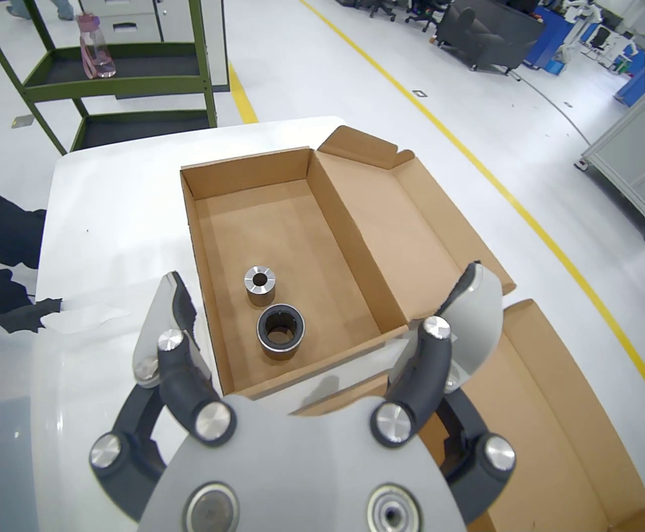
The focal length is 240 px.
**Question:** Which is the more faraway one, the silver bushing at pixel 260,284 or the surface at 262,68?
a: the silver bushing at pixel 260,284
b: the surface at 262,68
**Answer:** b: the surface at 262,68

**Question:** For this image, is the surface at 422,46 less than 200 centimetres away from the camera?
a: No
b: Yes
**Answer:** a: No

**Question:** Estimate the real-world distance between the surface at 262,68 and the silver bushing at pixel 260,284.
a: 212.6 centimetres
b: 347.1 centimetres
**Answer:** a: 212.6 centimetres

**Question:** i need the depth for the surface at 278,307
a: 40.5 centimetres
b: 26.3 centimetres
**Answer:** b: 26.3 centimetres

